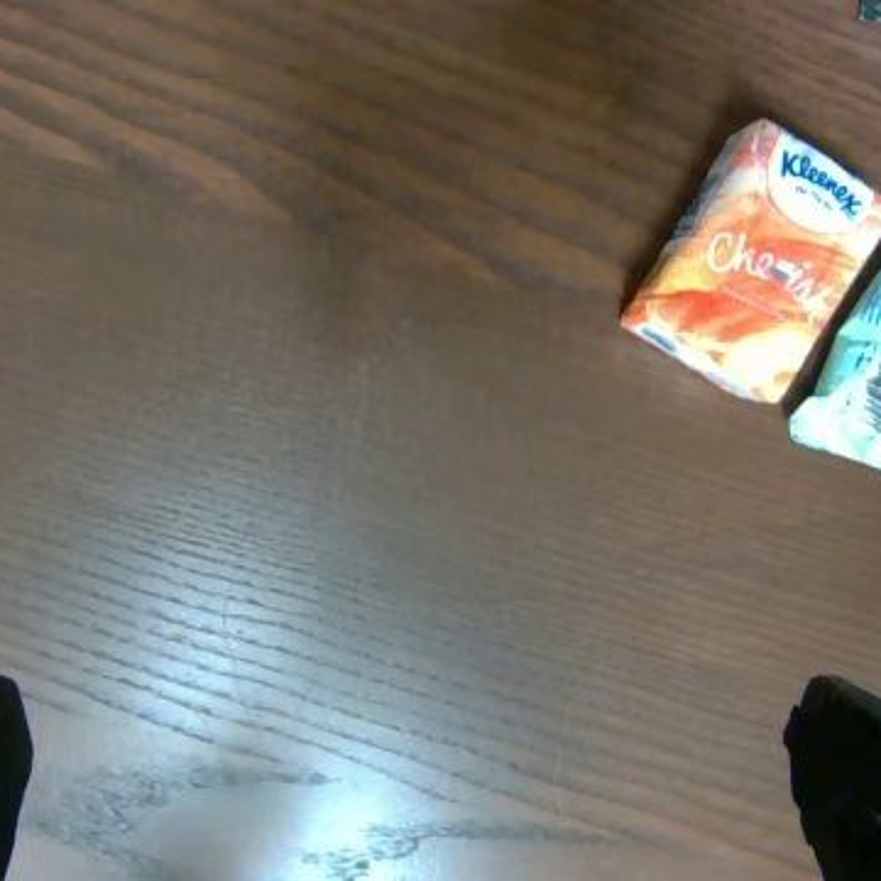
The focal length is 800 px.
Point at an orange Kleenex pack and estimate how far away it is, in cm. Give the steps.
Location: (784, 223)
Edges: (694, 367), (824, 157)
Span in the image = √((824 − 694)² + (367 − 157)²) = 247 px
Physical span ≈ 7.3 cm
Depth = focal length × physical span ÷ span in the image = 800 × 7.3 ÷ 247 = 23.6 cm
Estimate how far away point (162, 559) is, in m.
0.271
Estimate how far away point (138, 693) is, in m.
0.275
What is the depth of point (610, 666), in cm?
28.3
